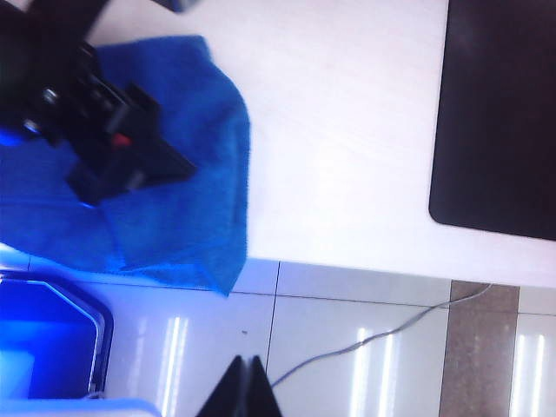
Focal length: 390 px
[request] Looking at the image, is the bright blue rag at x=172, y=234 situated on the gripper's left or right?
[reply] left
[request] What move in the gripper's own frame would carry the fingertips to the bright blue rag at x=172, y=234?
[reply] left: 2.9 inches, down: 3.2 inches and forward: 6.5 inches
